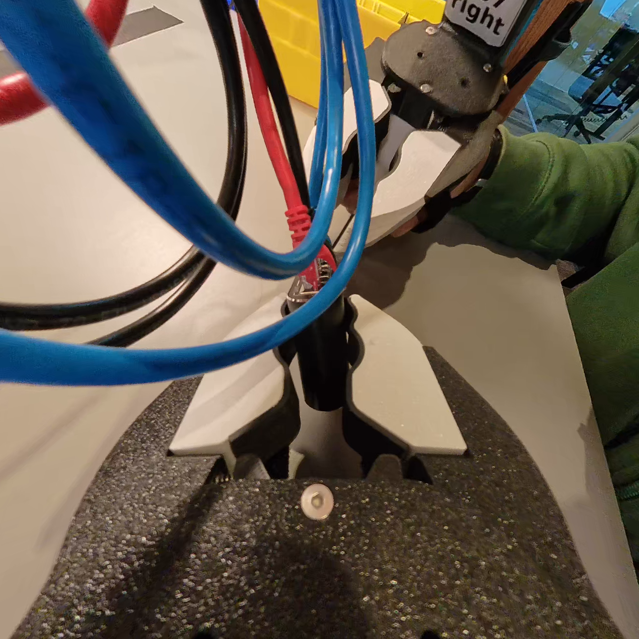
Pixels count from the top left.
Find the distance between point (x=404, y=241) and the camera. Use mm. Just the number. 267
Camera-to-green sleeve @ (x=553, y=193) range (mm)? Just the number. 253
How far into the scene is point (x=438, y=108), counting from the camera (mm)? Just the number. 151
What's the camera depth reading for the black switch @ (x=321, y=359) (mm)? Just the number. 109
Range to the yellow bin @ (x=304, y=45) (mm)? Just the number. 305
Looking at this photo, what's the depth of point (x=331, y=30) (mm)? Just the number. 83
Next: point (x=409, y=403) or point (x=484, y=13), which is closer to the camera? point (x=409, y=403)
